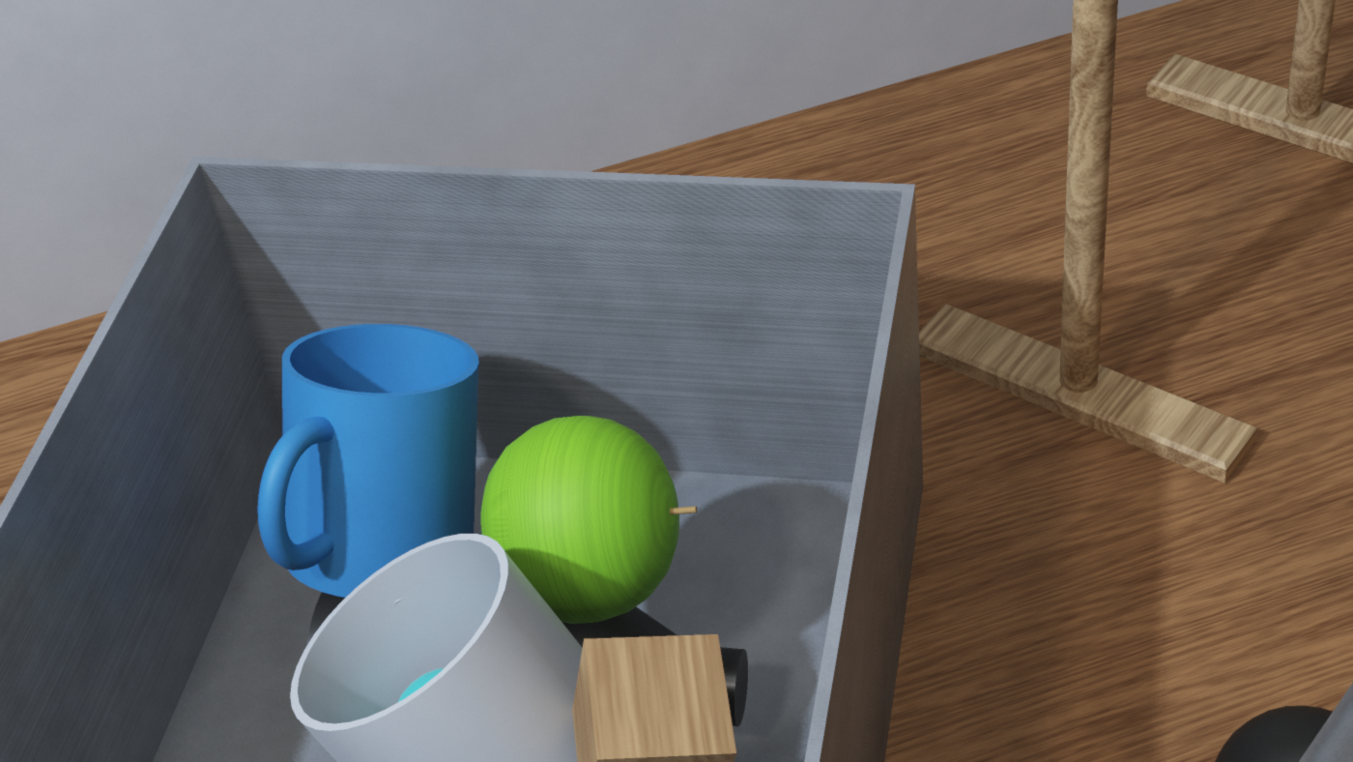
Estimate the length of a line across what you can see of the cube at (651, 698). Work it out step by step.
Actual size ≈ 5.1 cm
Opposite edges: (574, 698), (727, 698)
Size in pixels = 727 - 574 = 153 px
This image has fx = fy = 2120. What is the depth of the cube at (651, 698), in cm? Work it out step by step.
Depth = focal length * actual size / size in pixels = 2120 * 5.1 / 153 = 70.7 cm
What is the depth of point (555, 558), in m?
0.768
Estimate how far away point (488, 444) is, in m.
0.966
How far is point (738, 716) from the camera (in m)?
0.822
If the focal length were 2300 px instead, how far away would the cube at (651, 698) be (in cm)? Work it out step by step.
Depth = focal length * actual size / size in pixels = 2300 * 5.1 / 153 = 76.7 cm
